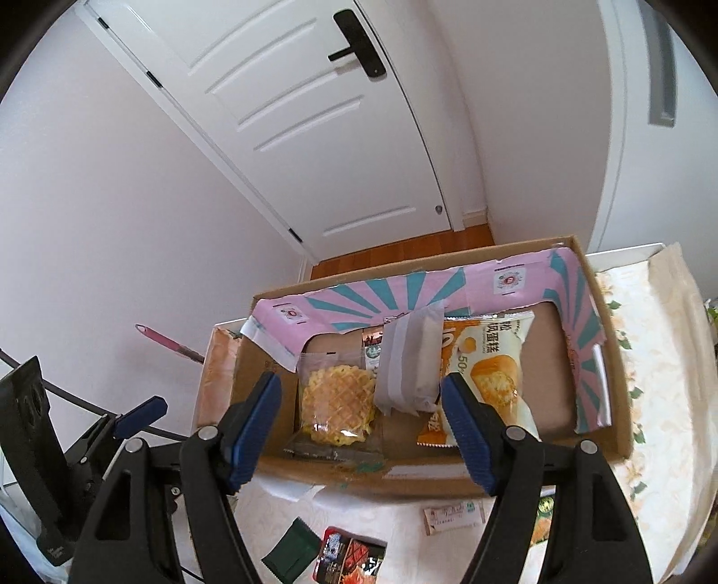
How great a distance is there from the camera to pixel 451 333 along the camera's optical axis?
0.231 metres

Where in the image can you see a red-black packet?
[351,557]

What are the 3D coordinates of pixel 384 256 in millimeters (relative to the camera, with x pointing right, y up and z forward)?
(129, 254, 1385)

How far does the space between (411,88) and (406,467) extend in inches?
39.17

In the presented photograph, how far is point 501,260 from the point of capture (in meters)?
0.191

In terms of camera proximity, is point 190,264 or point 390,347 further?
point 190,264

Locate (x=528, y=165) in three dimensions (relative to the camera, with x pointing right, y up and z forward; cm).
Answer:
(30.0, 24.9, 37.4)

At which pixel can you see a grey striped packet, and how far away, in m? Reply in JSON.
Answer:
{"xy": [408, 363], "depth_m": 0.221}

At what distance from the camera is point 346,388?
261mm

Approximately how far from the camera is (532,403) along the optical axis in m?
0.201

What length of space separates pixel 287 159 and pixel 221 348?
86.2 centimetres

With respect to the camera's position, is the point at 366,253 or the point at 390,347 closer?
the point at 390,347

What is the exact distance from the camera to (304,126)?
83.4 centimetres

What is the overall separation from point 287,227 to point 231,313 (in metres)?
0.524

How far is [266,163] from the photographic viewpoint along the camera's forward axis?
97.4 centimetres

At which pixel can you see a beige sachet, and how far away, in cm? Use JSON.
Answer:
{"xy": [453, 515], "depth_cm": 18.1}

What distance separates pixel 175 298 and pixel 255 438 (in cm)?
90.3

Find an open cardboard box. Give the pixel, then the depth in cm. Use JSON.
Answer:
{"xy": [404, 480], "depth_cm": 14.8}

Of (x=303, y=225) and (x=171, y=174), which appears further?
(x=303, y=225)

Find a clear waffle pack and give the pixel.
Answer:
(337, 409)

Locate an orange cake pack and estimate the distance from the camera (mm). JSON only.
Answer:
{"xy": [489, 377], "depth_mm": 191}

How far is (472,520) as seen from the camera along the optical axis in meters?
0.173

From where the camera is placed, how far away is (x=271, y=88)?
27.27 inches
